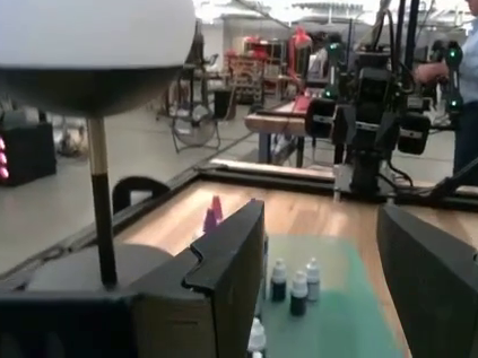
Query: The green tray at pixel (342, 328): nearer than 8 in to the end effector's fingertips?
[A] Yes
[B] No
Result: B
